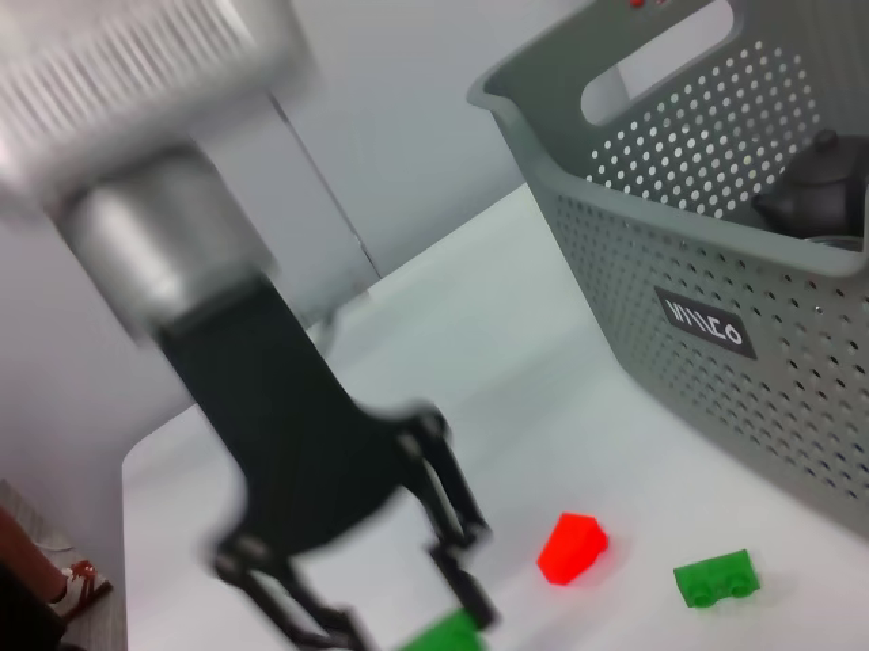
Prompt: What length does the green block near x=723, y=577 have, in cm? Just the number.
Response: 3.1

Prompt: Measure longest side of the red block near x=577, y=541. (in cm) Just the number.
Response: 3.6

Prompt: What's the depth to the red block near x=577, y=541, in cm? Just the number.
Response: 39.5

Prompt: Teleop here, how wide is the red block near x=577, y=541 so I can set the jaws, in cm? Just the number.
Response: 2.3

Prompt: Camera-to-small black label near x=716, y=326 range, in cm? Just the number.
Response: 32.6

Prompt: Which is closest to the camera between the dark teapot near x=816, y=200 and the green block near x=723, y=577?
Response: green block

